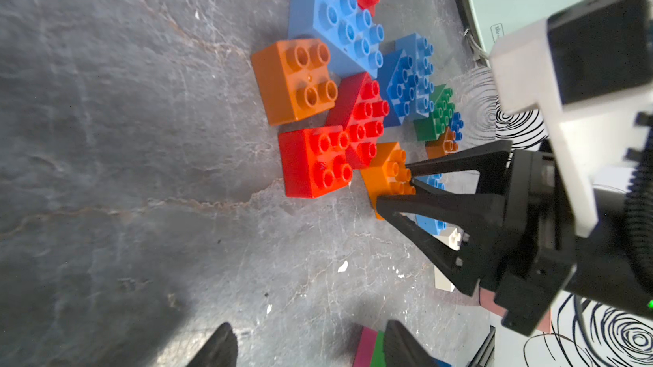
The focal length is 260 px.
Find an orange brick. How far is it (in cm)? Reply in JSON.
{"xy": [297, 87], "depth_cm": 11.8}
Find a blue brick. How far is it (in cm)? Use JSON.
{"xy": [328, 17], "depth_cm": 13.5}
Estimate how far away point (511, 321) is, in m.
0.147
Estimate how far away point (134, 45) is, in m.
0.088
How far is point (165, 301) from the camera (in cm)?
9.6
